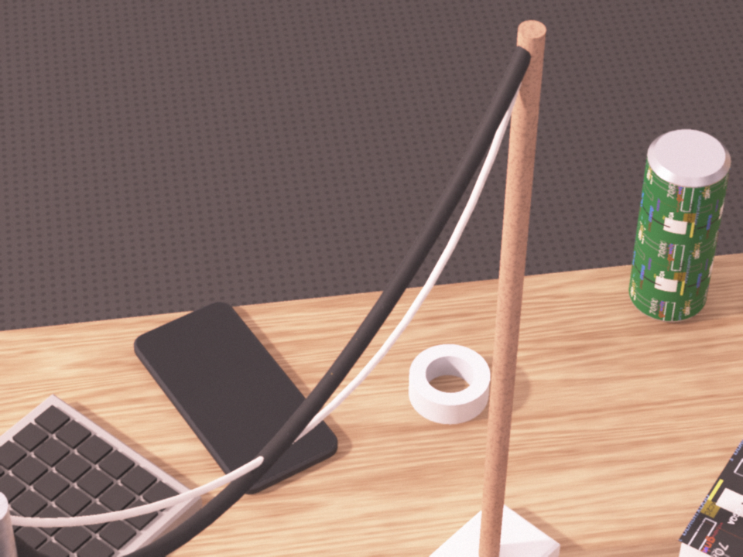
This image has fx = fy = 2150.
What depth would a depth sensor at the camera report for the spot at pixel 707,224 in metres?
1.38
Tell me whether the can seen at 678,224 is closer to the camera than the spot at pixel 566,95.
yes
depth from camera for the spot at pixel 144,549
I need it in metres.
0.98
